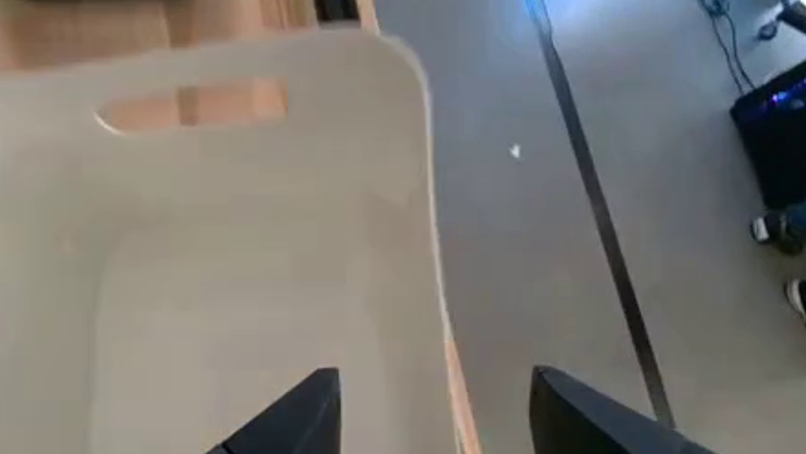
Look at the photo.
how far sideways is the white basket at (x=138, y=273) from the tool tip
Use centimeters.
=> left 10
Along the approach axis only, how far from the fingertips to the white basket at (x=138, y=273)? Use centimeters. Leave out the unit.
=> 11
